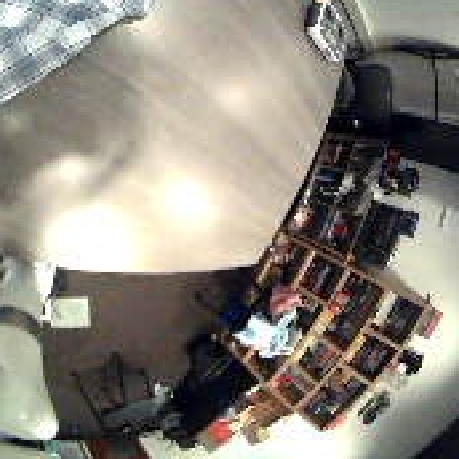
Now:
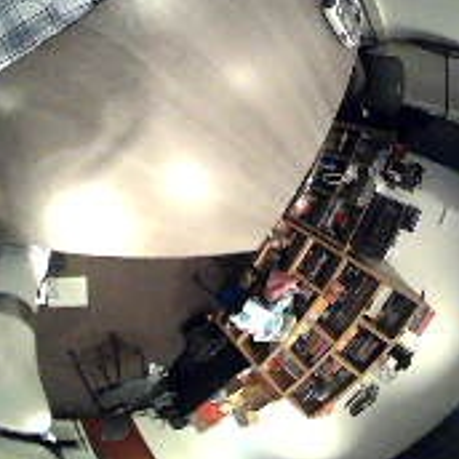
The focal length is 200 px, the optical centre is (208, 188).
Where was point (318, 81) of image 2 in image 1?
[305, 98]
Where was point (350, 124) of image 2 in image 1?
[344, 135]
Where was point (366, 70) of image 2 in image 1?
[355, 82]
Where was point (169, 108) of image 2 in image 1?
[165, 131]
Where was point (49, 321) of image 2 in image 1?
[51, 342]
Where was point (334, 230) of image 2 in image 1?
[335, 241]
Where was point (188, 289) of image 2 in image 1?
[190, 308]
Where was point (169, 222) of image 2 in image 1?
[168, 239]
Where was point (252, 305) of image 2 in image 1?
[256, 321]
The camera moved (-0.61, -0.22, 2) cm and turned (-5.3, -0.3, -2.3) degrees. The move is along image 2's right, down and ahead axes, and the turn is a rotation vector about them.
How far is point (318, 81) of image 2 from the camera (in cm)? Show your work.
Same point in image 1: (305, 98)
Lens distortion: too large to triangulate
Estimated depth ≈ 45.3 cm
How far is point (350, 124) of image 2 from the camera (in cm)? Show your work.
Same point in image 1: (344, 135)
Lens distortion: too large to triangulate
Estimated depth ≈ 171.1 cm
